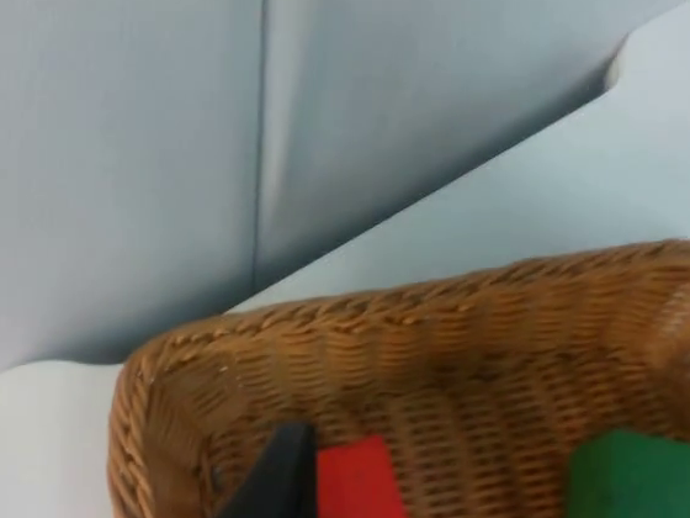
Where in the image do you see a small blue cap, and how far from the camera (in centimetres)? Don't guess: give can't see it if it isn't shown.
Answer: can't see it
Roughly how far is the red cube seen at column 357, row 495 from the spot at pixel column 312, row 16 in the actual scene? (in centimetres) Use a full sentence. Don't guess: give can't see it if it isn't shown.
Answer: The spot at pixel column 312, row 16 lies at a distance from the red cube seen at column 357, row 495 of about 17.7 centimeters.
Find the distance between the spot at pixel column 106, row 353 and the camera. (in centimetres) Use a full sentence.
Answer: From where the picture was taken, the spot at pixel column 106, row 353 is about 39.4 centimeters away.
Do you have the green cube in sight? Reply YES or NO.
Answer: YES
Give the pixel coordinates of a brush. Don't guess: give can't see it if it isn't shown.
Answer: can't see it
